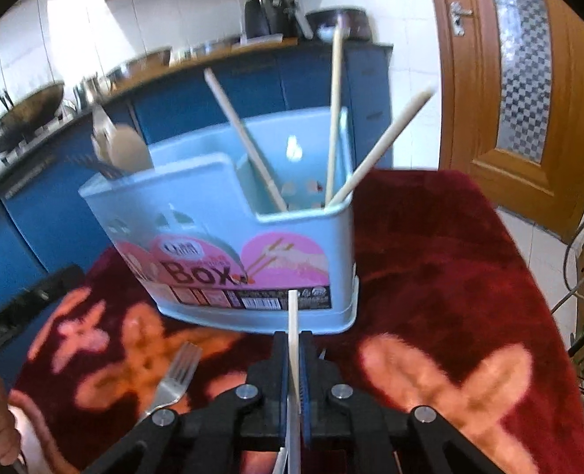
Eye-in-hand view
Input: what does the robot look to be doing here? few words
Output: sorting utensils into a box
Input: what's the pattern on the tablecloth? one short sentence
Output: It has large orange and cream floral or leaf-like shapes on a dark red background.
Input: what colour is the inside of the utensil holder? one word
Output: blue
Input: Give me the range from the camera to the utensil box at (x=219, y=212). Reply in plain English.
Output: The utensil box at (x=219, y=212) appears at a camera distance of 13.6 cm.
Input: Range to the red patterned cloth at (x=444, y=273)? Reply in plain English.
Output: The red patterned cloth at (x=444, y=273) sits 21.6 cm from the camera.
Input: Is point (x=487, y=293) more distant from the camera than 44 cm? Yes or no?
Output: no
